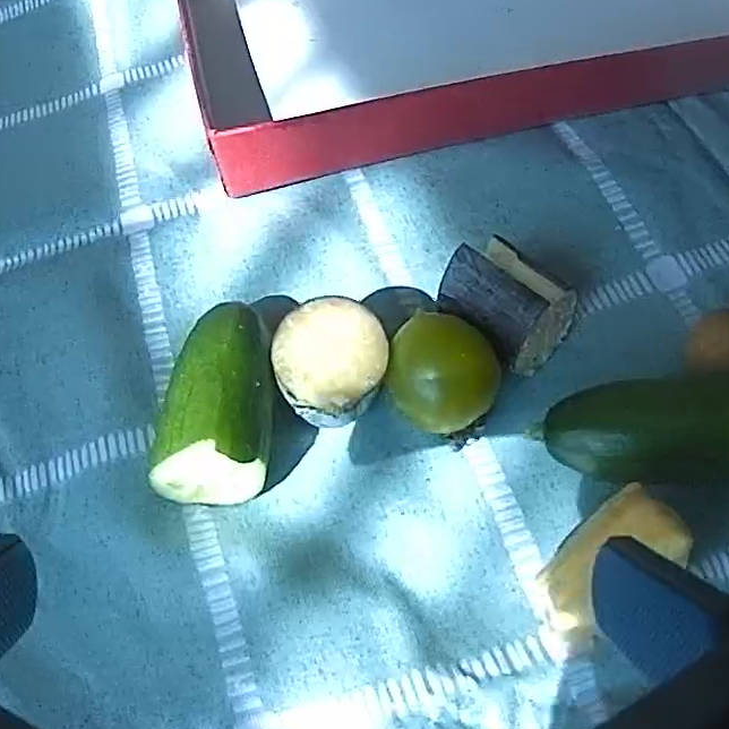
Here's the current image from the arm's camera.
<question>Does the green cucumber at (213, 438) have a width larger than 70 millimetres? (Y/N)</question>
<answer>N</answer>
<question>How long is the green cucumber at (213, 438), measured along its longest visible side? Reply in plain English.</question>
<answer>In real life, the green cucumber at (213, 438) is about 65 millimetres long.</answer>
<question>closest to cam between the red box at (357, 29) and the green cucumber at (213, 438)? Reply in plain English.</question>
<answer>Between the red box at (357, 29) and the green cucumber at (213, 438), the one that comes first in depth is the green cucumber.</answer>
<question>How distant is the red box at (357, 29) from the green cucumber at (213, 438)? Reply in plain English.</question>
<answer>The real-world distance between the green cucumber at (213, 438) and the red box at (357, 29) is approximately 241 millimetres.</answer>
